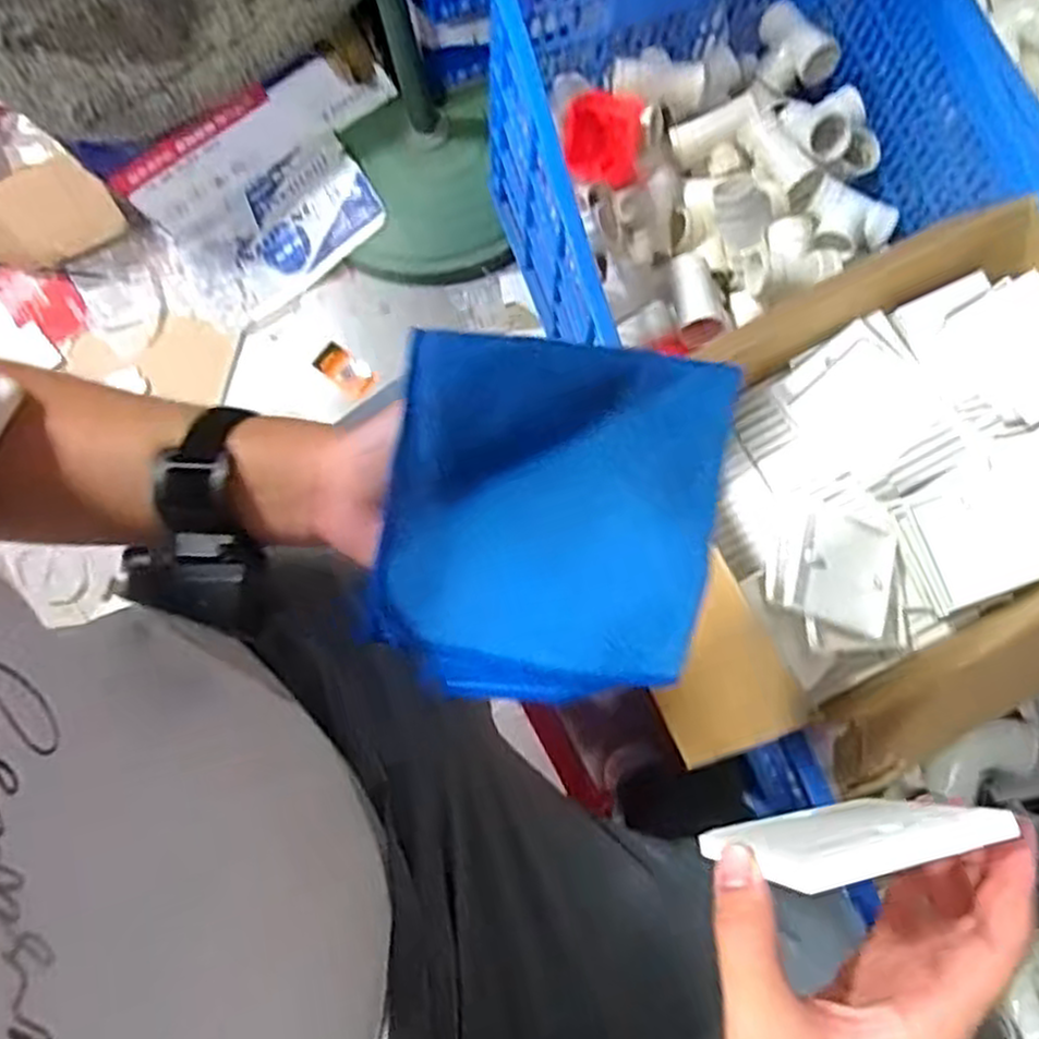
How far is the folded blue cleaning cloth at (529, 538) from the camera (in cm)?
34.9
